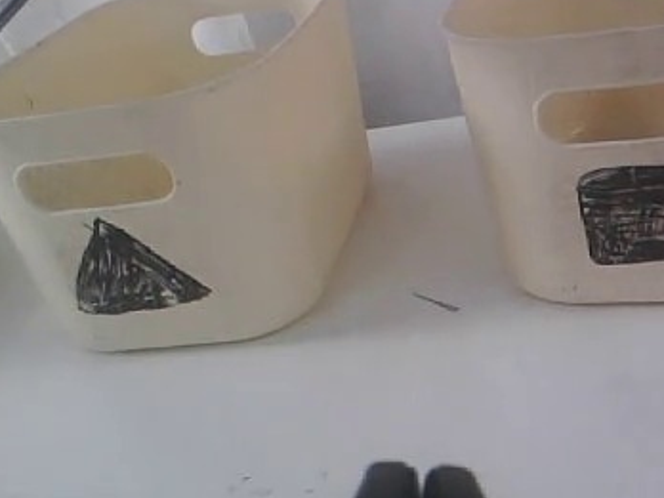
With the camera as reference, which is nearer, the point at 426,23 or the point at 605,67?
the point at 605,67

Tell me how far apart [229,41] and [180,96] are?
0.28 m

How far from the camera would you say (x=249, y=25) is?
0.73 meters

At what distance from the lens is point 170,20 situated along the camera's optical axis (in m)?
0.69

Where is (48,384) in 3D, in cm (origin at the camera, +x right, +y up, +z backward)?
(-17.1, -8.3, -58.9)

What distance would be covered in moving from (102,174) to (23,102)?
10.0 centimetres

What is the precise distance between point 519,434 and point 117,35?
0.41 m

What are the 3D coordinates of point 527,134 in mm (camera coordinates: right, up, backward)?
(93, 55, -443)

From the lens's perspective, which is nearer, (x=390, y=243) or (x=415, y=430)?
(x=415, y=430)

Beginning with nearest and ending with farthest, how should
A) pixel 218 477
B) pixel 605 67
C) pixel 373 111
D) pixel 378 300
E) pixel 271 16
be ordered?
pixel 605 67
pixel 218 477
pixel 378 300
pixel 271 16
pixel 373 111

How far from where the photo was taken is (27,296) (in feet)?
2.32

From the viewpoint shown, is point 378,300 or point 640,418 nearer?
point 640,418

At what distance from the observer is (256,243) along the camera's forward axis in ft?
1.72

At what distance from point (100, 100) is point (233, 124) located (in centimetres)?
21.6

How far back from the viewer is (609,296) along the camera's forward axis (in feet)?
1.61

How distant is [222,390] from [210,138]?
14.6 centimetres

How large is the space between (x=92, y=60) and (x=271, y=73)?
0.22 m

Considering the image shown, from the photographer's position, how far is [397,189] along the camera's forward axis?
707mm

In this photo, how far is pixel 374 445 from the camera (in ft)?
1.49

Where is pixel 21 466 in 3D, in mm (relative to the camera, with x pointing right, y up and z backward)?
(-165, -117, -519)

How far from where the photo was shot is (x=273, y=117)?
1.643 ft

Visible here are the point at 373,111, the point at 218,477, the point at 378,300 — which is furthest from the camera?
the point at 373,111

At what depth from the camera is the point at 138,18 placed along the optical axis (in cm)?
68.7
